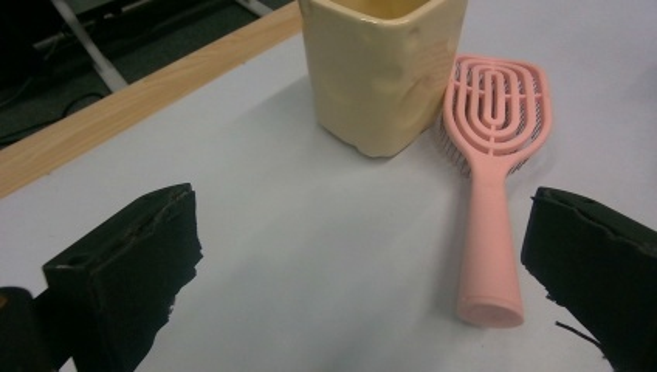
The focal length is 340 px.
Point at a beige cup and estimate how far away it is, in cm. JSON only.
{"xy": [381, 42], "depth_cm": 17.7}
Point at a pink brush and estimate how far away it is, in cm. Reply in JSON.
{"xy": [496, 112], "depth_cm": 23.9}
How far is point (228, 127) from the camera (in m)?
0.294
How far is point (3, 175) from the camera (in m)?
0.305
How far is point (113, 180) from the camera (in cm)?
26.8
